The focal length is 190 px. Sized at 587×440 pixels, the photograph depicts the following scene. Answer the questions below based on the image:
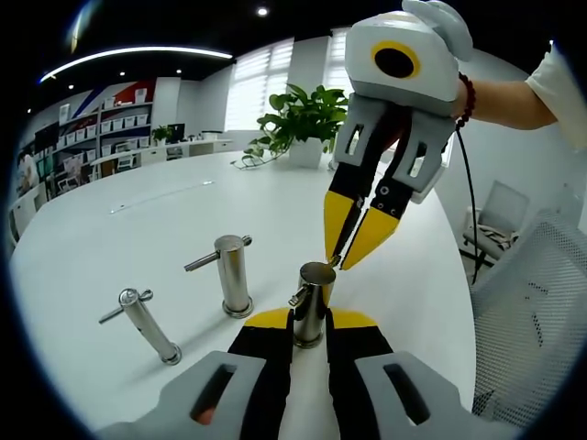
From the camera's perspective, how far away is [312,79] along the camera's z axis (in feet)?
7.24

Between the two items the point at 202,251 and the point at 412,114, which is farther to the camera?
the point at 202,251

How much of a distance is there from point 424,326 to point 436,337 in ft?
0.06

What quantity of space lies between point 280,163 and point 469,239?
4.781ft

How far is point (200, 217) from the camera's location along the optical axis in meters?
0.28

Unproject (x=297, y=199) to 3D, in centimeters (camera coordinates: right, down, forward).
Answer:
(-1.9, -5.1, 40.0)

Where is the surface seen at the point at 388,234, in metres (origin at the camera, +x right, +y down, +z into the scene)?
(0.050, 0.006, 0.111)

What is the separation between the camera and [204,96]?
3794 mm

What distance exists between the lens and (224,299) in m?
0.15

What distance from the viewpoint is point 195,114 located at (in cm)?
414.2

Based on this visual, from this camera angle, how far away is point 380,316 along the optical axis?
0.490 feet

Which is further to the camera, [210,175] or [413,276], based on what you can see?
[210,175]

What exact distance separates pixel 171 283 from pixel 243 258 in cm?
9.8

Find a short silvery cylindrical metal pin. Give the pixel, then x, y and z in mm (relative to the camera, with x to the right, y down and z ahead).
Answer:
(312,303), at (3, 45, 102)

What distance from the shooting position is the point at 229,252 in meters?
0.11

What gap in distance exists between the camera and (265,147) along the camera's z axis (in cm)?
68.7

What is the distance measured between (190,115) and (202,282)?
18.986ft
